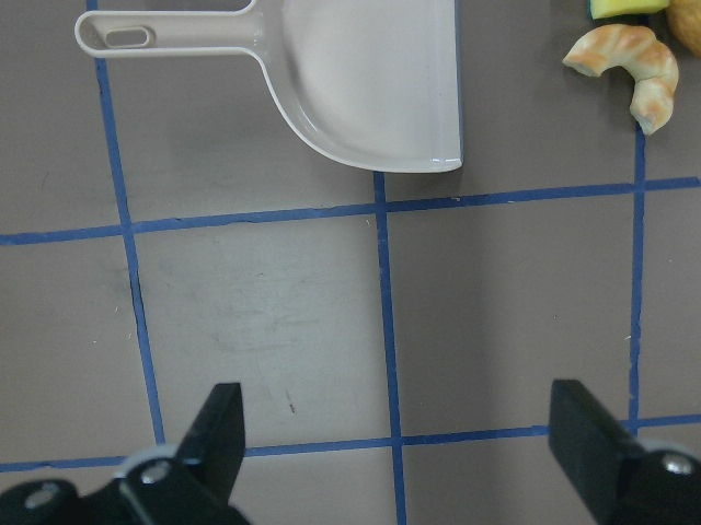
- Which way in the onboard image, up or down, gets the tool pointing at the handle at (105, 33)? Answer in a sentence.
- The gripper, to aim squarely at the handle, must move in the image up.
